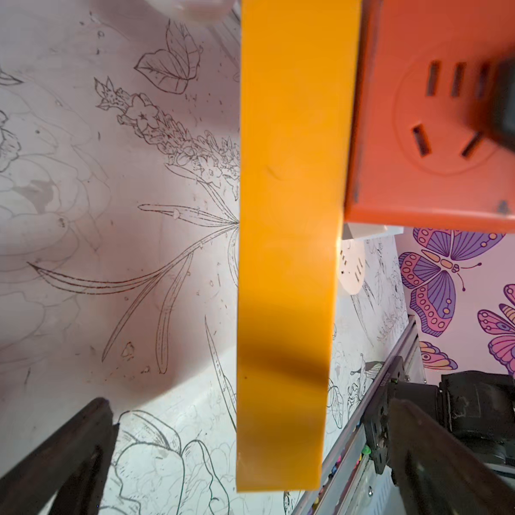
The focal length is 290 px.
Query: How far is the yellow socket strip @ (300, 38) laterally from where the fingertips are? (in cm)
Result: Right by 1.0 centimetres.
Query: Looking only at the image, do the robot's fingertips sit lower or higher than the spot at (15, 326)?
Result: Lower.
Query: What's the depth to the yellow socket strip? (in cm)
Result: ~6.6 centimetres.
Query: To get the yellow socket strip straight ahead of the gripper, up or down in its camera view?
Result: Up.
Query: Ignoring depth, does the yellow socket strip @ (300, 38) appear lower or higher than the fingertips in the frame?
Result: Higher.
